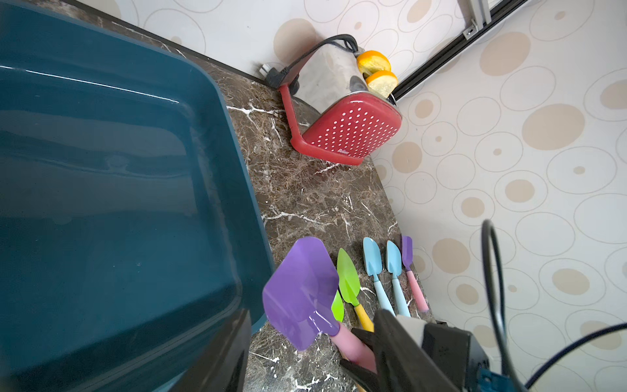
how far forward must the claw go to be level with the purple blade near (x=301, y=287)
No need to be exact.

Around 7 cm.

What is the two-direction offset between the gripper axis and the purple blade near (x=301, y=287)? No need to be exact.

Left 1 cm and down 6 cm.

